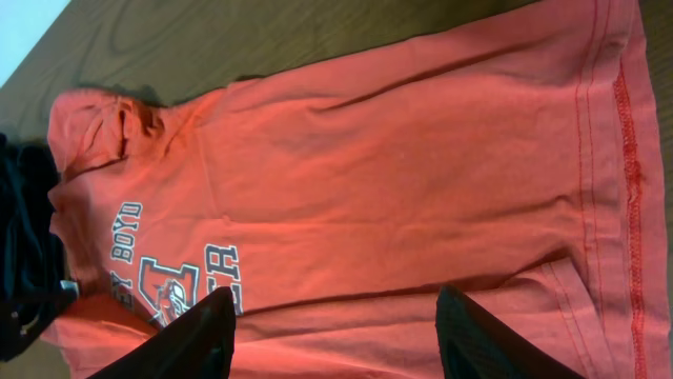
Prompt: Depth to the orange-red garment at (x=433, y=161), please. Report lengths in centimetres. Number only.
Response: 26.4

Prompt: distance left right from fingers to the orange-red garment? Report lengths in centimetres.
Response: right: 7.6

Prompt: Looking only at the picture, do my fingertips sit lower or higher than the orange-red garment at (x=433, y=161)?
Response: lower

